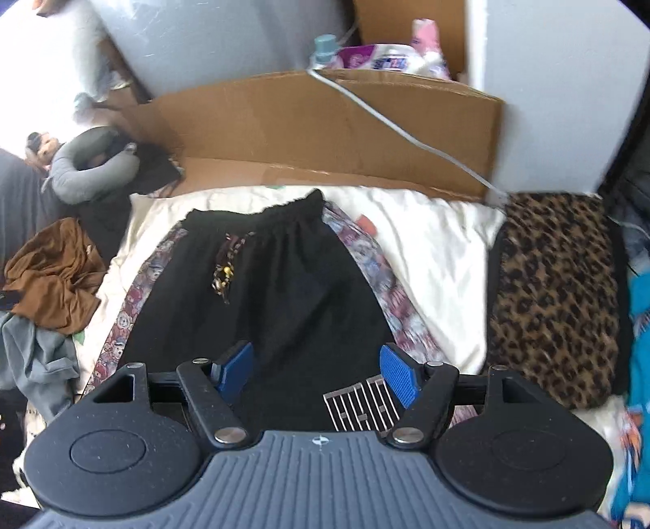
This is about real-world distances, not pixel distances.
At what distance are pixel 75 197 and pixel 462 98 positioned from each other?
835 mm

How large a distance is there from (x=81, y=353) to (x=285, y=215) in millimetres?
560

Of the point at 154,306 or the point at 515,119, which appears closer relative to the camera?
the point at 515,119

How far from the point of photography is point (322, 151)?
0.537 m

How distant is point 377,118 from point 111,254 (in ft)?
2.069

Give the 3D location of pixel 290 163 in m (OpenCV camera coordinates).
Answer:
(-0.070, -0.237, 0.613)

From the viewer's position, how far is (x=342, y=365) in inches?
15.45

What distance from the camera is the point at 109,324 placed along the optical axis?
20.76 inches

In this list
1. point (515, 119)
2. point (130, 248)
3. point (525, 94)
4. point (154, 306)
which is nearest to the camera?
point (525, 94)

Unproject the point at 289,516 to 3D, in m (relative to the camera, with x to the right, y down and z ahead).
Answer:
(-0.005, 0.037, 0.036)

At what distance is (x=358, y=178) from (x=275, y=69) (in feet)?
0.874

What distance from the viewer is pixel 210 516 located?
0.110ft

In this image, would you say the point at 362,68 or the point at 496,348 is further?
the point at 362,68

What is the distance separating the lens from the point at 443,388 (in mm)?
76

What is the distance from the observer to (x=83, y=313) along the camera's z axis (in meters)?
0.521

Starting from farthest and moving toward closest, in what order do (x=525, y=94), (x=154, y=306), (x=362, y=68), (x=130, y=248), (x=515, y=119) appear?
1. (x=130, y=248)
2. (x=154, y=306)
3. (x=362, y=68)
4. (x=515, y=119)
5. (x=525, y=94)

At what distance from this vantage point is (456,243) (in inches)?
16.81

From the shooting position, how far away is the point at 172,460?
0.044 meters

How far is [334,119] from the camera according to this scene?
1.496 feet

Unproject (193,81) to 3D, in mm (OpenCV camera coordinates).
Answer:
(-280, -417, 510)

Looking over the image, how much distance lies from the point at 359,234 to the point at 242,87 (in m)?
0.352

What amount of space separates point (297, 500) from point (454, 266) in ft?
1.403

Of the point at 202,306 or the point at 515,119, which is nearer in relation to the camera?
the point at 515,119
